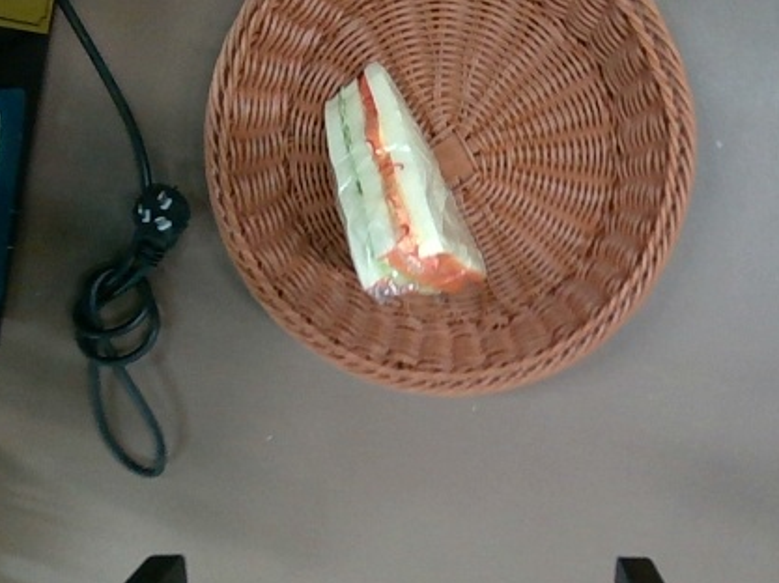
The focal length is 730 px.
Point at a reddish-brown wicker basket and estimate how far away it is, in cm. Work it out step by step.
Position in the image: (606, 101)
Opposite edges: (204, 144), (694, 144)
Span in pixels = 694 − 204 = 490 px
Actual span ≈ 29.1 cm
Distance = focal length × actual span ÷ span in pixels = 730 × 29.1 ÷ 490 = 43.4 cm
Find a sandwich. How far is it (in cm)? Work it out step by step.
Position in the image: (398, 197)
Opposite edges: (341, 212), (437, 167)
Span in pixels = √((437 − 341)² + (212 − 167)²) = 106 px
Actual span ≈ 6.1 cm
Distance = focal length × actual span ÷ span in pixels = 730 × 6.1 ÷ 106 = 42.0 cm
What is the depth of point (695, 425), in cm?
53.2
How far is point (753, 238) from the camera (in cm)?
49.0
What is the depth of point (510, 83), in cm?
45.1
